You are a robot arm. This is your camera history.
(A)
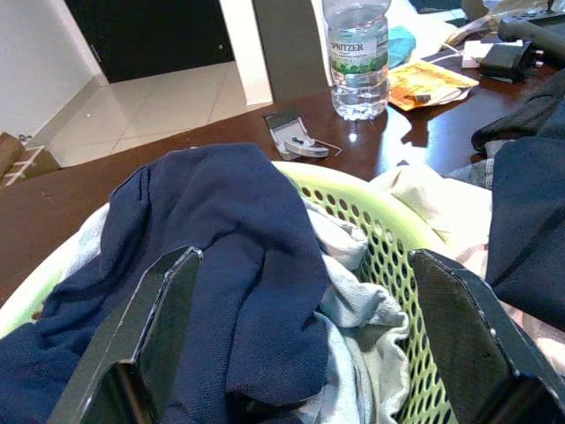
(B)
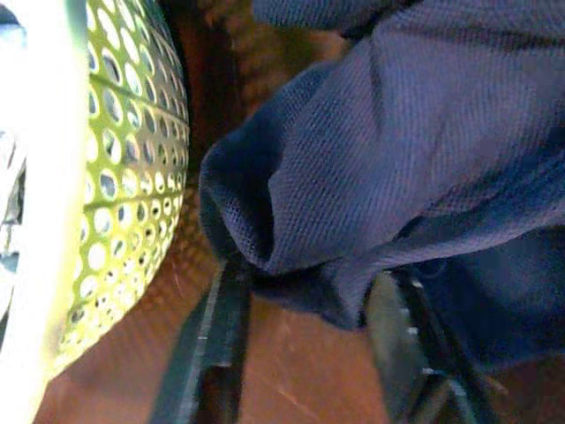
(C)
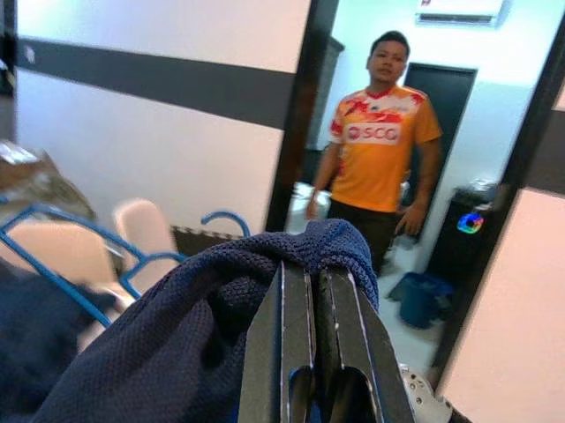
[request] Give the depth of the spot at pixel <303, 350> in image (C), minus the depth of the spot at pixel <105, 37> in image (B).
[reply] -26 millimeters.
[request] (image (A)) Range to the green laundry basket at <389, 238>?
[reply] 235 millimeters.
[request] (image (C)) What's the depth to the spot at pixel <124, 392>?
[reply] 90 millimeters.
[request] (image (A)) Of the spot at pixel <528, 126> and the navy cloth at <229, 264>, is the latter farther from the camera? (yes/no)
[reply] No.
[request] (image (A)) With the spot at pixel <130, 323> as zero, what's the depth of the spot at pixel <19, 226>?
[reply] 396 millimeters.
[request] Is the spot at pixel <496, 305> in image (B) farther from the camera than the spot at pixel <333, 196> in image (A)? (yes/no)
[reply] No.
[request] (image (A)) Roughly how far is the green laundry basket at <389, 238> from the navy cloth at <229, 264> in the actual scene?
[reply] 104 millimeters.
